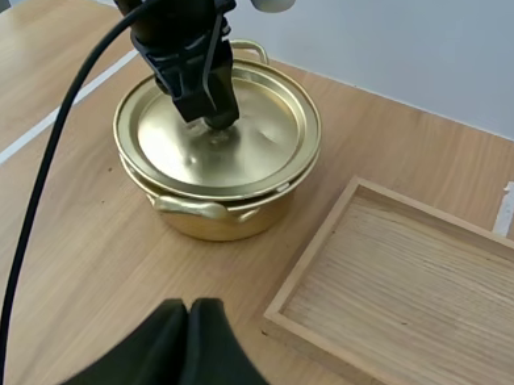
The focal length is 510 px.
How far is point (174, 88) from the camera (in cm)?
32.1
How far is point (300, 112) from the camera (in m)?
0.44
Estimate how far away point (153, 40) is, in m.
0.33
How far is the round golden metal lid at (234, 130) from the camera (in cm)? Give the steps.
True size ≈ 16.5 cm
Edge pixels: (121, 155), (317, 112)
Size in pixels = √((317 − 121)² + (155 − 112)²) = 201 px
Distance from the camera = focal length × true size / size in pixels = 510 × 16.5 / 201 = 41.9 cm
